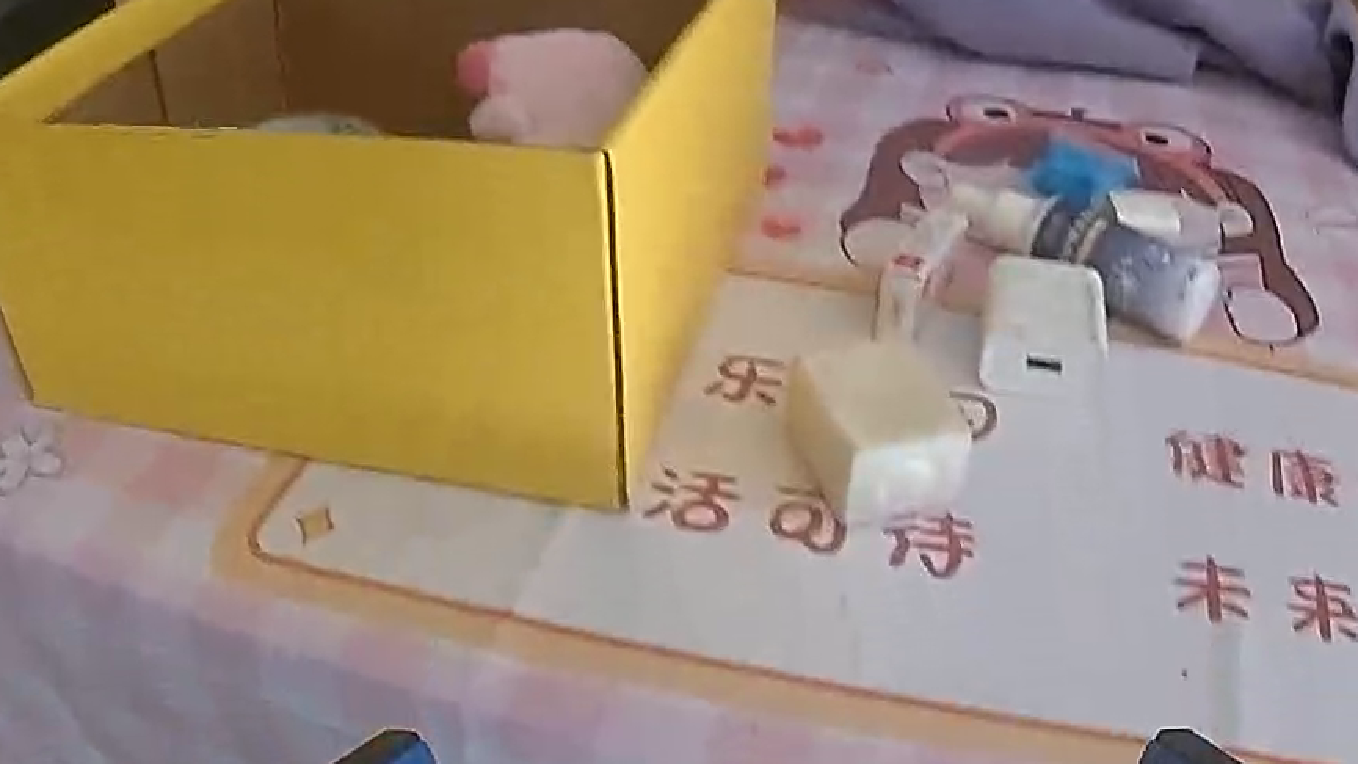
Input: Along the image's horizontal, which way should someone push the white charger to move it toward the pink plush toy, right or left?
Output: Left
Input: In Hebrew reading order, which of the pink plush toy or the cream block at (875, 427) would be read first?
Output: The cream block
